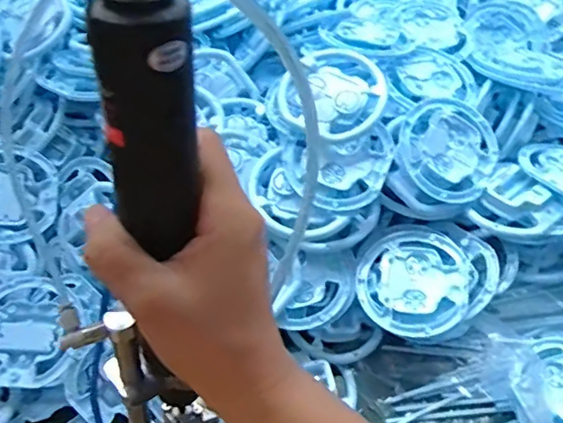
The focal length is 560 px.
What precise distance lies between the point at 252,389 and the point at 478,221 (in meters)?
0.369

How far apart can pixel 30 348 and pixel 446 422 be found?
1.278 ft

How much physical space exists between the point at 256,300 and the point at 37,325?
360 millimetres

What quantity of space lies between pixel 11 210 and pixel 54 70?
0.499ft

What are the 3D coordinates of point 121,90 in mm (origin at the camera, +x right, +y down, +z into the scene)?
(-54, -41, 190)

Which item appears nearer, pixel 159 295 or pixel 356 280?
pixel 159 295

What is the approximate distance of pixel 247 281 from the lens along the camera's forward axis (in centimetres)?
24.0

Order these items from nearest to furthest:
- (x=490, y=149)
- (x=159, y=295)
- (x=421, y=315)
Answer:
1. (x=159, y=295)
2. (x=421, y=315)
3. (x=490, y=149)

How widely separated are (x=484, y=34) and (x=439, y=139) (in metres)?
0.204

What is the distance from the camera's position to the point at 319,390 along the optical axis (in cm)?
25.2

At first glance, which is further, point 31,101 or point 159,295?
point 31,101

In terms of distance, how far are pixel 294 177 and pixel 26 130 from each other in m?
0.289

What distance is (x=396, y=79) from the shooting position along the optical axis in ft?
1.908

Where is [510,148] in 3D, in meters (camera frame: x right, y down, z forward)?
(0.237, -0.065, 0.580)

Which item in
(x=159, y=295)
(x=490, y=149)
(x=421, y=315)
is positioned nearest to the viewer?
(x=159, y=295)

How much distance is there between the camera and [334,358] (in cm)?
55.2

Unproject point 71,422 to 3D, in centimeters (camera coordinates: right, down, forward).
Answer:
(-19.0, 19.0, 50.6)

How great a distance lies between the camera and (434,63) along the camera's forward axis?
60.2 cm

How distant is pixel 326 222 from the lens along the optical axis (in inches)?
20.61

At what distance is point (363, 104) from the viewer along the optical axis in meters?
0.541

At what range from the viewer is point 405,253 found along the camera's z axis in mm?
544

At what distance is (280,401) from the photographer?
0.245 metres
